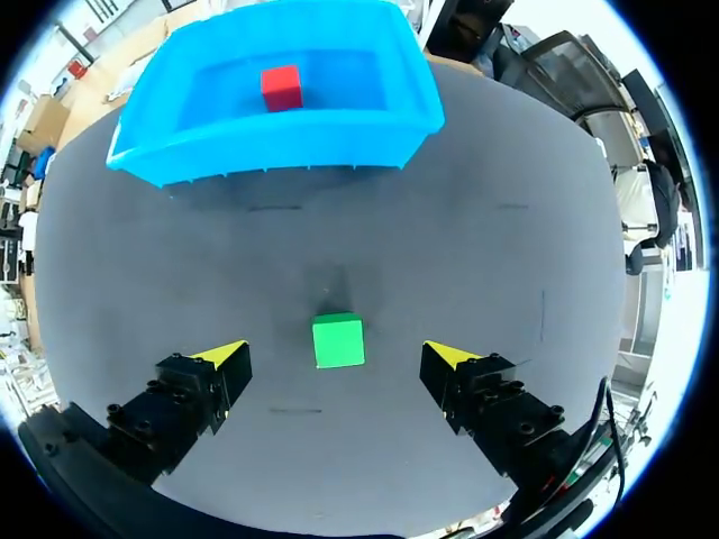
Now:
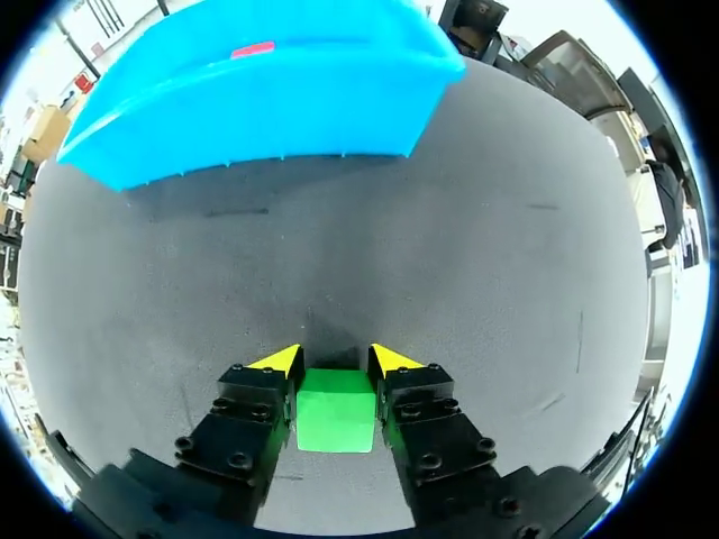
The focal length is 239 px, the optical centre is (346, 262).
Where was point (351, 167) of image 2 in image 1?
[359, 177]
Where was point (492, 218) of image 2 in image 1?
[463, 218]
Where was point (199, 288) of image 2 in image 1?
[243, 265]
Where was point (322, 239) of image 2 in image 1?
[337, 231]
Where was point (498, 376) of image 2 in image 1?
[463, 336]
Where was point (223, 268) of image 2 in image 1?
[263, 251]
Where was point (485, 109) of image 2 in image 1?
[471, 123]
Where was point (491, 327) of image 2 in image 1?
[457, 298]
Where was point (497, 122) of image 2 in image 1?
[480, 136]
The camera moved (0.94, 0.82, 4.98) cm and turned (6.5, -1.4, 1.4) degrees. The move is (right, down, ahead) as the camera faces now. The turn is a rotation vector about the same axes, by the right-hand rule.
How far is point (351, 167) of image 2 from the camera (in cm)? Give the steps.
Same point in image 1: (359, 177)
Lens distortion: small
With the camera's turn undone = (359, 177) rotated by (-6.5, 1.4, -1.4) degrees = (363, 206)
Disparity in y = 206 - 167 = 39 px
Pixels from centre = 206 - 262 = -56 px
Depth = (focal length · move down - pixels from centre · move ahead) / disparity = (239 · 0.82 - (-56) · 4.98) / 39 = (195.98 - (-278.88)) / 39 = 474.86 / 39 = 12.2 cm
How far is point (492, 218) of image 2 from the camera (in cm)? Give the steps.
Same point in image 1: (463, 218)
Lens distortion: too large to triangulate
Depth by eye ≈ 12.1 cm
